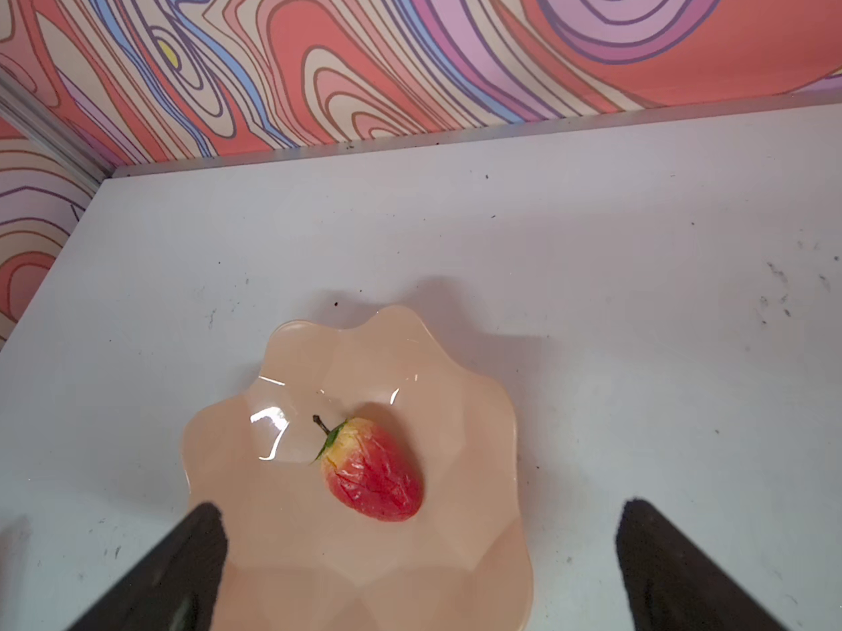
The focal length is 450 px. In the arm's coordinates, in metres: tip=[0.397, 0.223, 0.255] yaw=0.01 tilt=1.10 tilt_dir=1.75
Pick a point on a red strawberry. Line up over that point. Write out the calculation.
Red strawberry: at (370, 476)
Where the gripper would land: (517, 571)
Error right in the image ≈ -0.090 m
Error up in the image ≈ 0.052 m
Image right, in the arm's axes = (cos(yaw), sin(yaw)) = (cos(0.01), sin(0.01)) = (1.000, 0.010)
Image up, in the arm's axes = (-sin(yaw), cos(yaw)) = (-0.010, 1.000)
Move = error right × image right + error up × image up = -0.090 × (1.000, 0.010) + 0.052 × (-0.010, 1.000) = (-0.091, 0.051) m
New position = tip + move = (0.397, 0.223) + (-0.091, 0.051) = (0.306, 0.274) m
Length of the move = √((-0.091)² + 0.051²) = 0.104 m
Already lined up (within 0.02 m)? 0.104 ≥ 0.02, so no
